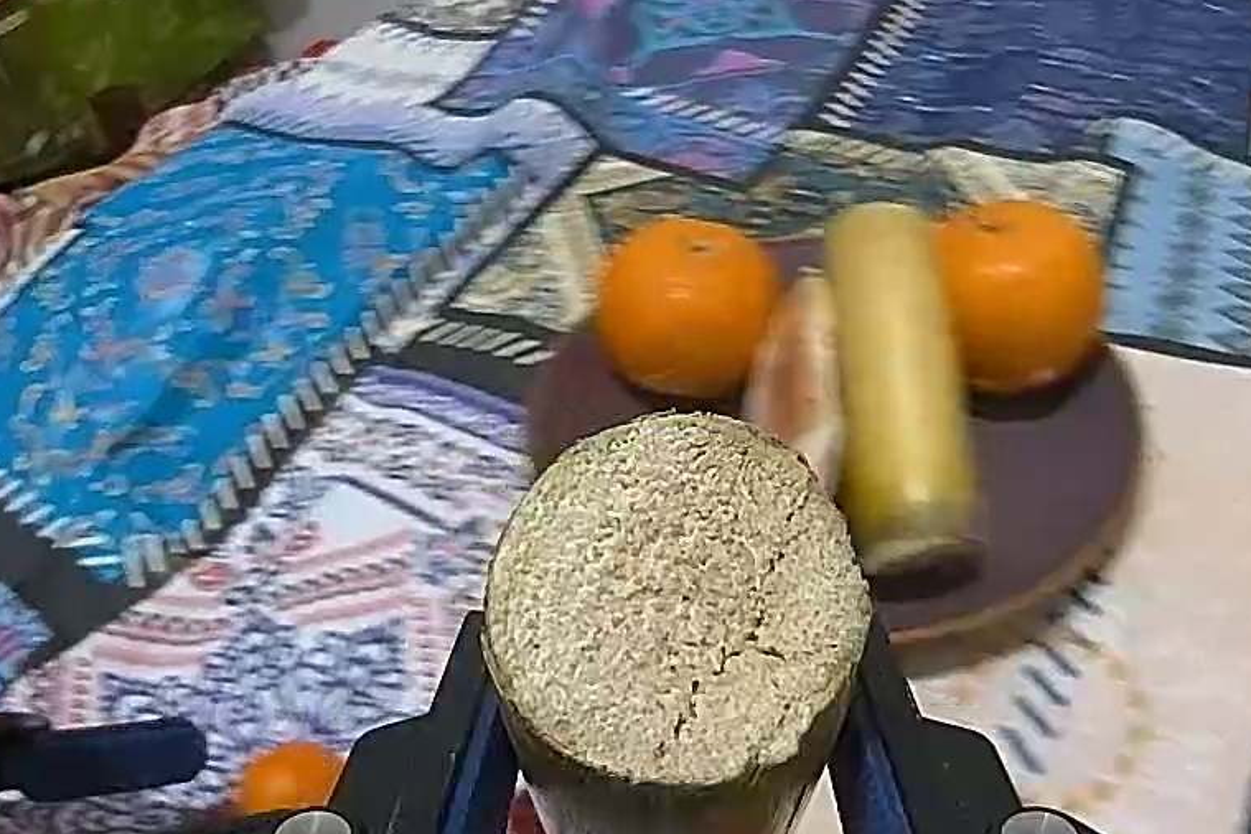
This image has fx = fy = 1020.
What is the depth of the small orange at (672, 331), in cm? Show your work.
Actual span ≈ 6.0 cm
Endpoints: (649, 391), (716, 223)
Span in pixels = √((716 - 649)² + (391 - 223)²) = 181 px
Distance = focal length · actual span / span in pixels = 1020 · 6.0 / 181 = 33.8 cm
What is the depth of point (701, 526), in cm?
9.8
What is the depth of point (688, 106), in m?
0.498
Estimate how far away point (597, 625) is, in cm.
9.3
